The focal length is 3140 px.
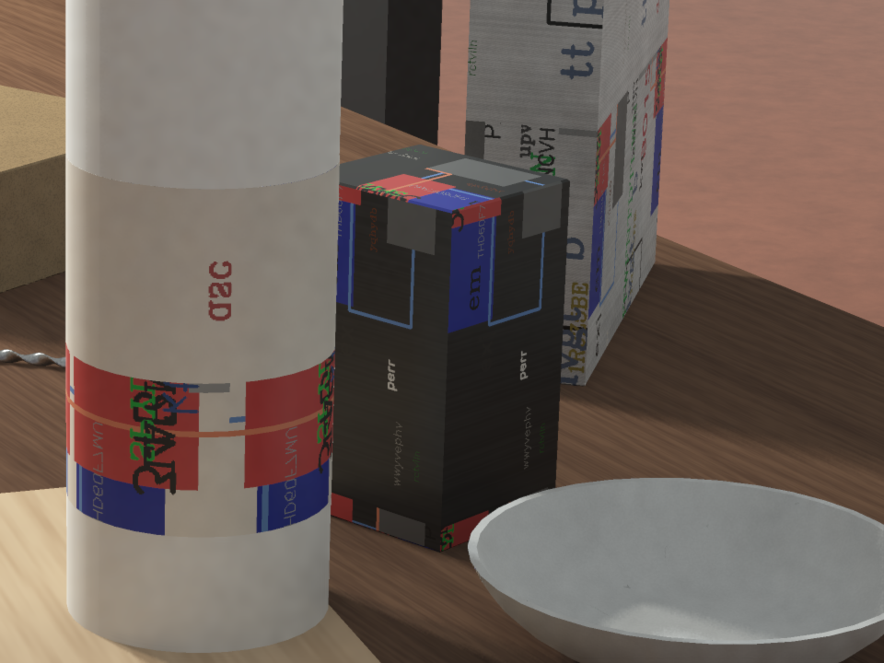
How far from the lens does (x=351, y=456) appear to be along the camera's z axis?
3.712ft

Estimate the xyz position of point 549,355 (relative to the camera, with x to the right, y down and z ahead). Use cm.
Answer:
(3.9, 0.9, 113.8)

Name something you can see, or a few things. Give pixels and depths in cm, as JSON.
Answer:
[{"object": "bowl", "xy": [685, 572], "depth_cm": 108.2}]

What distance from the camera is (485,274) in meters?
1.098

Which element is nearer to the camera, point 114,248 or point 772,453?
point 114,248

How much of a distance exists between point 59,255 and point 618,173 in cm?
26.8

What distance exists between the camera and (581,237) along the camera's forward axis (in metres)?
1.282

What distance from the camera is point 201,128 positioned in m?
0.964

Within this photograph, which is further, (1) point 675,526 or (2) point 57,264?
(2) point 57,264

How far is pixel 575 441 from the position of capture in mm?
1234

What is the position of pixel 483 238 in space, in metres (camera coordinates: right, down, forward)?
(0.015, -0.033, 1.093)

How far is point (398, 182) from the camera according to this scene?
1111 millimetres

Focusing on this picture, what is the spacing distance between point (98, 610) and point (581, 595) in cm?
16.4

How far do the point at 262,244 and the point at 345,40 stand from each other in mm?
986

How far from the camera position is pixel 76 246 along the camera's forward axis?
99.9cm

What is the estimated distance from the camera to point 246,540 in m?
1.008

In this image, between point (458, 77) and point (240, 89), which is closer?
point (240, 89)
